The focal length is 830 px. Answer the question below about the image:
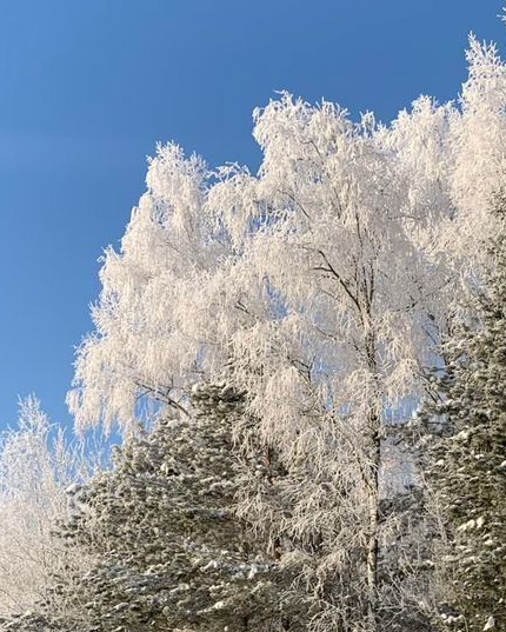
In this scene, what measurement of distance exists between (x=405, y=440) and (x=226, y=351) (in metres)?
3.16

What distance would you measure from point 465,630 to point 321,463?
9.18ft

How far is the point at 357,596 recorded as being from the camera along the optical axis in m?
9.80

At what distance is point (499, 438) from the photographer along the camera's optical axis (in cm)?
727

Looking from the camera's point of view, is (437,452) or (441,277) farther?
(441,277)

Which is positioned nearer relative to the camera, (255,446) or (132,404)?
(255,446)

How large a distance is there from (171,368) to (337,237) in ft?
12.8

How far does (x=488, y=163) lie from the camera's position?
12.6m

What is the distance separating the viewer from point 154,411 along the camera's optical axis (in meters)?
13.8

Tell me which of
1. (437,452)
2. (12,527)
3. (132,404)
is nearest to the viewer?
(437,452)

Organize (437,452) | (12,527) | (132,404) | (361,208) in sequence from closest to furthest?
(437,452) < (361,208) < (132,404) < (12,527)

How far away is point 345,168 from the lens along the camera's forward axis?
1086cm

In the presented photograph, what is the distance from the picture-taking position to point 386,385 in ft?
31.7

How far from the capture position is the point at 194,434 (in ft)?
38.6

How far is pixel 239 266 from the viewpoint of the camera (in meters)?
11.1

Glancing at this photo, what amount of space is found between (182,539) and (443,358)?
13.4 ft

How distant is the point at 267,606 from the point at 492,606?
129 inches

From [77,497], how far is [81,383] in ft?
6.28

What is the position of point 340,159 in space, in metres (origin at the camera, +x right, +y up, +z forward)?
(1.14, 2.01, 10.93)

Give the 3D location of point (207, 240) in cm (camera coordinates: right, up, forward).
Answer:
(-80, 133, 1505)

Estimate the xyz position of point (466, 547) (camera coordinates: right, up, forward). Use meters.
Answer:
(1.98, -2.15, 7.45)

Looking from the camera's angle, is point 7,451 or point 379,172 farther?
point 7,451

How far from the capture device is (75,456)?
17384 mm
